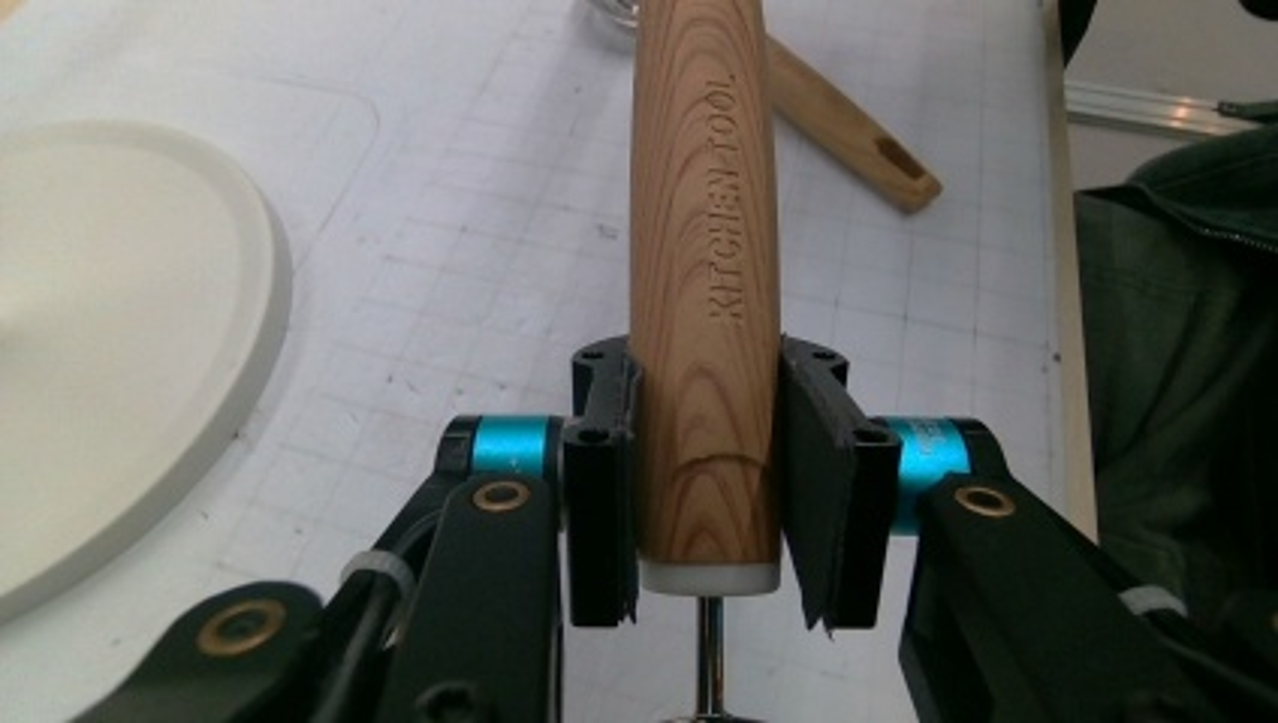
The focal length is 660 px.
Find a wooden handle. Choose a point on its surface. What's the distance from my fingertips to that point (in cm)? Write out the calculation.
Where the fingertips would meet: pixel (694, 404), depth ≈ 11.4 cm
Wooden handle: pixel (703, 167), depth ≈ 8.6 cm
Forward = object depth − fingertip depth = 8.6 − 11.4 = -2.8 cm
Right of the fingertips ≈ -0.1 cm
Down from the fingertips ≈ -3.3 cm
Total distance = √(forward² + right² + down²) = √((-2.8)² + (-0.1)² + (-3.3)²) = 4.3 cm
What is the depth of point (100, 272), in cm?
23.6
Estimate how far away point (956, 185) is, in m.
0.255
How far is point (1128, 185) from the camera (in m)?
0.354
